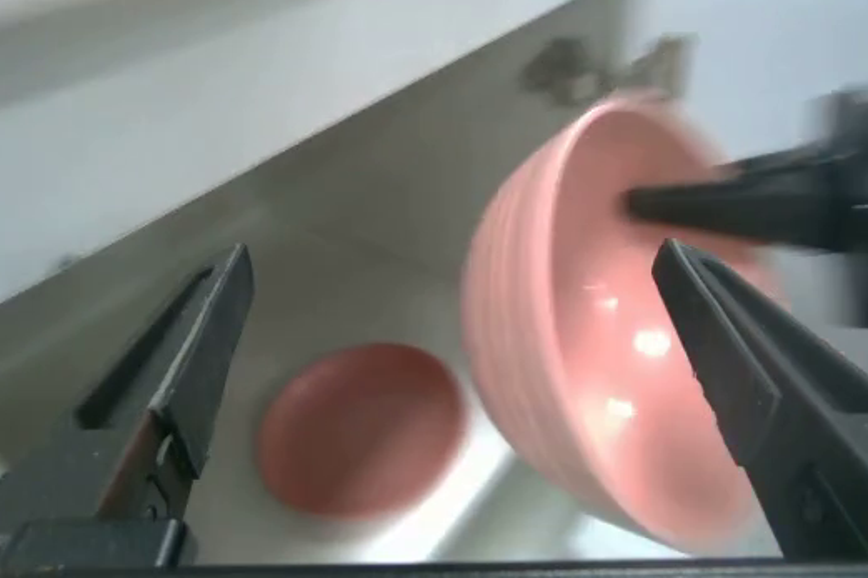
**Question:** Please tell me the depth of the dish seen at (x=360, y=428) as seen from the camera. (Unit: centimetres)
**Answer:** about 44.4 centimetres

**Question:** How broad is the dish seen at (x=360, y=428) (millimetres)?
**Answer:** about 171 millimetres

